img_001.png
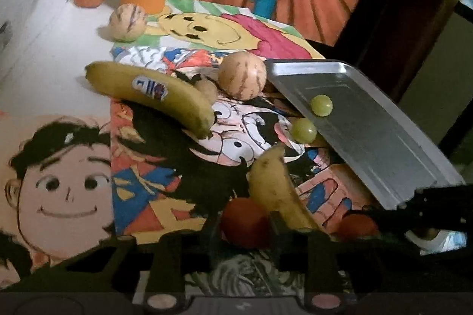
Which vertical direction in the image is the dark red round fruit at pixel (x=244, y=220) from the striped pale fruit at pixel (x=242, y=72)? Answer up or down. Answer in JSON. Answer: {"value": "down"}
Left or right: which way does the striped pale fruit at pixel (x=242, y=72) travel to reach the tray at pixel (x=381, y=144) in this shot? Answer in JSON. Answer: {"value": "right"}
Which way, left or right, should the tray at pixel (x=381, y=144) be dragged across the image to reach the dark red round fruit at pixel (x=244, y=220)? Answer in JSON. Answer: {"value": "left"}
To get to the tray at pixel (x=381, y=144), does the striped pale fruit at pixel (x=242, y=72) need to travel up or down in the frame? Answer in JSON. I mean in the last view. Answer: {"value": "down"}
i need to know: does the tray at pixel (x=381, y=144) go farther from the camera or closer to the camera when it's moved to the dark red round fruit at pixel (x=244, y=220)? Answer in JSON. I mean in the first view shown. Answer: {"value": "closer"}
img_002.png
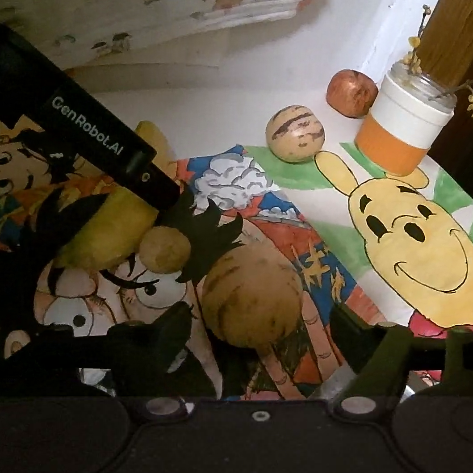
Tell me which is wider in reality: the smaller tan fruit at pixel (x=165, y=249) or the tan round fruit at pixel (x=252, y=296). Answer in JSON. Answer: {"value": "tan round fruit"}
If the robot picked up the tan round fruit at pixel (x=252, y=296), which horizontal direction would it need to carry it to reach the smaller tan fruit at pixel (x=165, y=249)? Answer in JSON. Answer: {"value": "left"}
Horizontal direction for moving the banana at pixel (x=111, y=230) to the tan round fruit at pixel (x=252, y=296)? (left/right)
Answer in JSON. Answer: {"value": "right"}
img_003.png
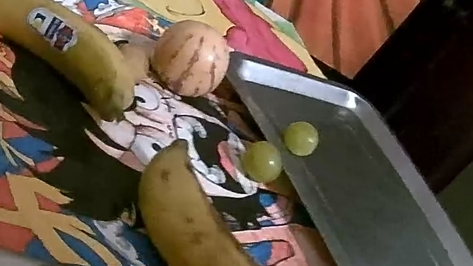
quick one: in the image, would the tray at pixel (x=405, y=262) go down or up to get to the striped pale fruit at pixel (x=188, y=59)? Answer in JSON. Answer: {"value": "up"}
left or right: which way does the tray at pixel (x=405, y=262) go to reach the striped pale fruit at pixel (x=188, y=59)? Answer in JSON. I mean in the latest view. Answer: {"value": "left"}
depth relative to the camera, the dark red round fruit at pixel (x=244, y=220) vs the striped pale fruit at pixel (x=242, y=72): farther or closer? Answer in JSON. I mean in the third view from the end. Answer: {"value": "closer"}
